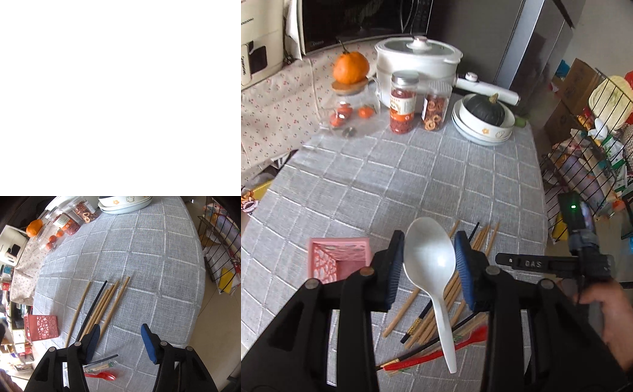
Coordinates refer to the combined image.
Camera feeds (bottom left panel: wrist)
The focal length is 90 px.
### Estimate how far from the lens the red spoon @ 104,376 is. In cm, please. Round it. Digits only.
16

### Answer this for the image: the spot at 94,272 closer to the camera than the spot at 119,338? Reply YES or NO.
NO

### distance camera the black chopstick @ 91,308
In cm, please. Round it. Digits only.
18

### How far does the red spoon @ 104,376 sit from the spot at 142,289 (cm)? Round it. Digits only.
20

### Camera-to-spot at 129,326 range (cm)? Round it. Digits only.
15

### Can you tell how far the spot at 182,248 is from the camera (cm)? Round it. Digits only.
13

